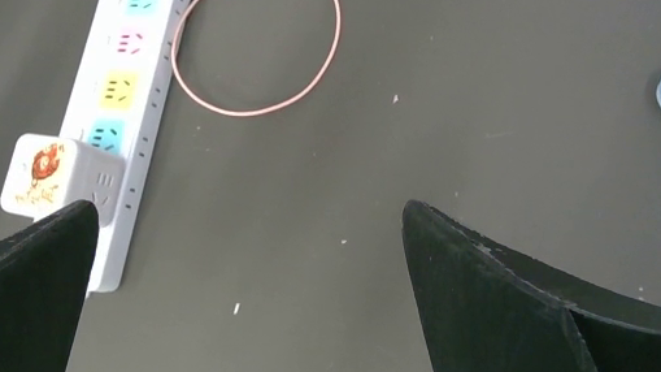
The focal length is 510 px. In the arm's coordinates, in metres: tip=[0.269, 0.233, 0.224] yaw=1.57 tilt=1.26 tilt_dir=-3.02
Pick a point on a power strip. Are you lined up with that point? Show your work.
Power strip: at (99, 156)
Going straight down, the gripper lands at: (367, 277)
Error right in the image ≈ -0.174 m
Error up in the image ≈ 0.085 m
Image right, in the arm's axes = (cos(yaw), sin(yaw)) = (cos(1.57), sin(1.57)) = (0.001, 1.000)
Image up, in the arm's axes = (-sin(yaw), cos(yaw)) = (-1.000, 0.001)
Move = error right · image right + error up · image up = -0.174 · (0.001, 1.000) + 0.085 · (-1.000, 0.001) = (-0.085, -0.174) m
New position = tip + move = (0.269, 0.233) + (-0.085, -0.174) = (0.184, 0.059) m
Distance to move = √((-0.085)² + (-0.174)²) = 0.194 m
Lined up (within 0.02 m)? 0.194 ≥ 0.02, so no
